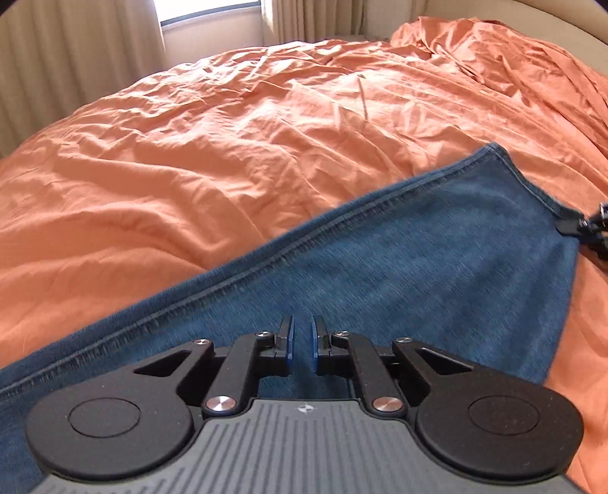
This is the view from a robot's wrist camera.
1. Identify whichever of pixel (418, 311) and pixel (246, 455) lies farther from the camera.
Pixel (418, 311).
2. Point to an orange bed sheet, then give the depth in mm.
(227, 152), 306 mm
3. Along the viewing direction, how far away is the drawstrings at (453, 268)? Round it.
The camera can't see the drawstrings from here.
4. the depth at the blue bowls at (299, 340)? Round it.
I can't find the blue bowls in this picture.
